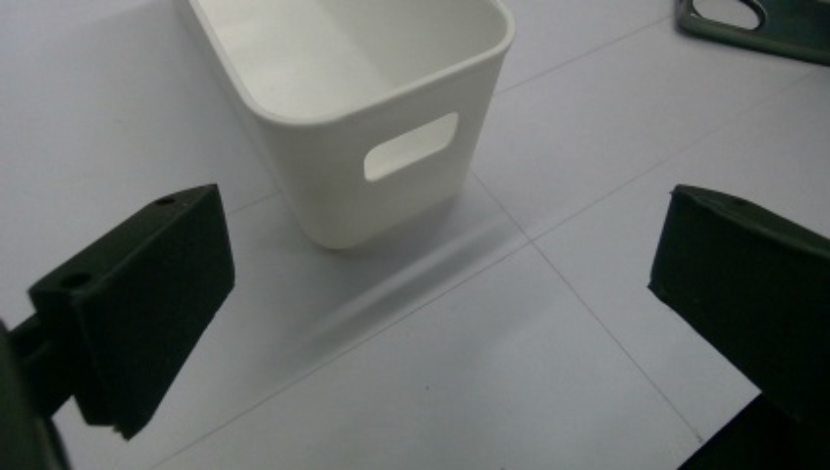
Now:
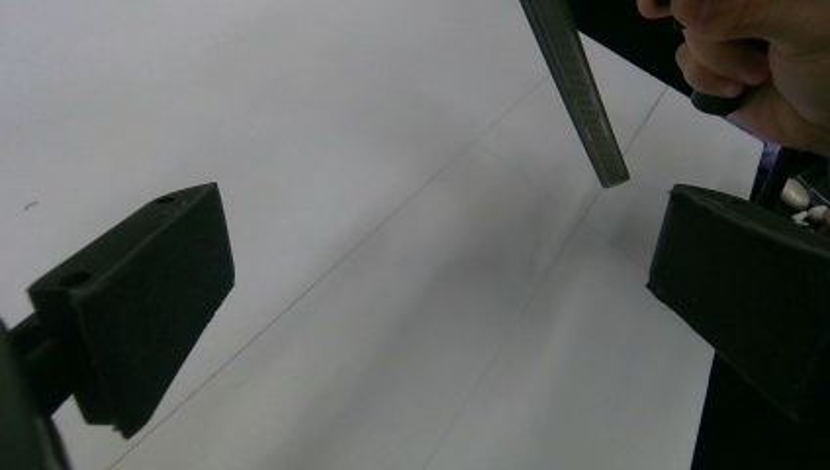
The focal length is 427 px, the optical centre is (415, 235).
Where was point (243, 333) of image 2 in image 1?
[557, 60]
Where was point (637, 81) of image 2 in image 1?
out of view
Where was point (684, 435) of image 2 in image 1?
out of view
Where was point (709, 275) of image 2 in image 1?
on the gripper
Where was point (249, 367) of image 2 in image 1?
[561, 76]
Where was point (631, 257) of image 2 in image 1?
out of view
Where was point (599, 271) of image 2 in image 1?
out of view
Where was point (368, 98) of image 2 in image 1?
out of view
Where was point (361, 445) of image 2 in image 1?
[635, 128]
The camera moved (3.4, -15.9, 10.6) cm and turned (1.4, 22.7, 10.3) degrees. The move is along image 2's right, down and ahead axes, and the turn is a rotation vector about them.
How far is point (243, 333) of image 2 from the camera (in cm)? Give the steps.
In image 1: (557, 60)
Lens distortion: small
With the camera's turn undone = (557, 60) rotated by (-1.4, -22.7, -10.3) degrees = (352, 71)
Disparity in y = 71 - 333 = -262 px
Pixels from centre = 71 - 235 = -164 px
Depth = (focal length * move down - pixels from centre * move ahead) / disparity = (427 * (-15.9) - (-164) * 10.6) / (-262) = (-6789.3 - (-1738.4)) / (-262) = -5050.9 / (-262) = 19.3 cm
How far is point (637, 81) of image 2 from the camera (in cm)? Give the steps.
In image 1: out of view, so can't triangulate
Depth ≈ 41.7 cm
